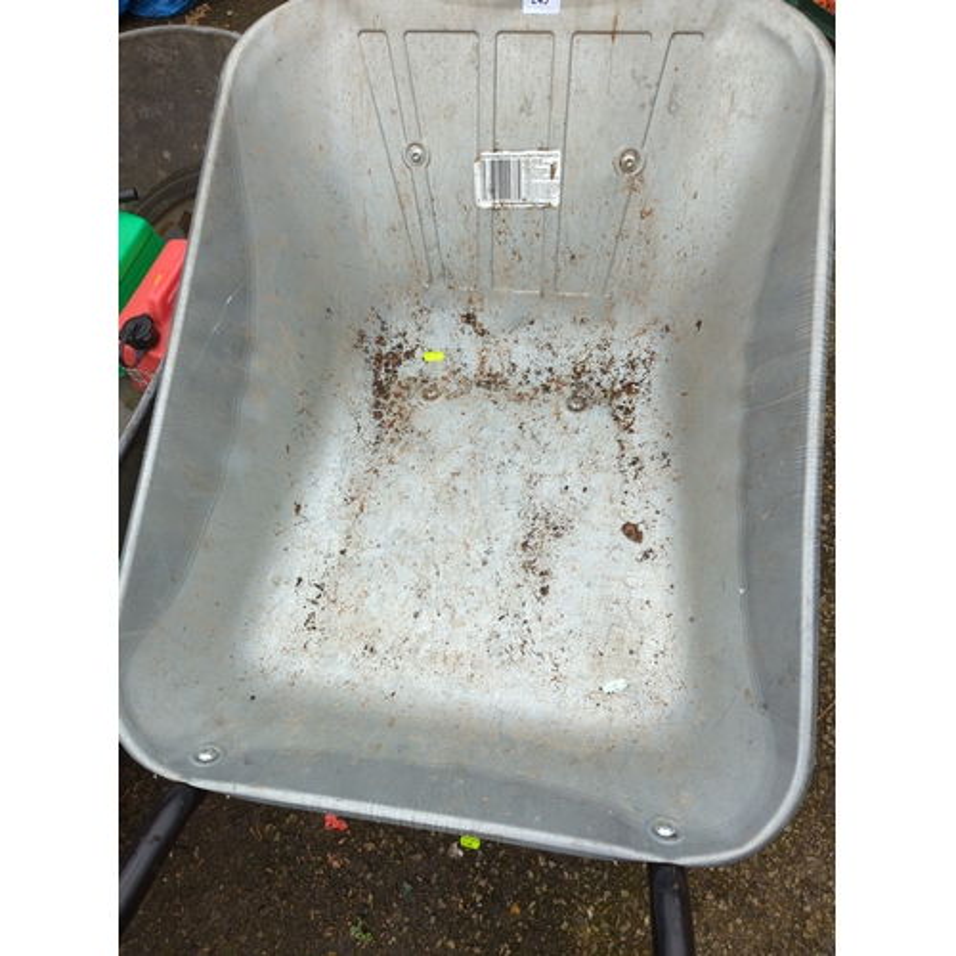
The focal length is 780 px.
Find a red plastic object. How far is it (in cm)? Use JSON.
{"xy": [155, 308], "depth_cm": 103.4}
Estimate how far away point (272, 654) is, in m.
0.960
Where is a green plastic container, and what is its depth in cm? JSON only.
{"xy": [136, 253], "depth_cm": 105.8}
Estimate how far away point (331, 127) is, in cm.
96.0
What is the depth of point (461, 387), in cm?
111.0
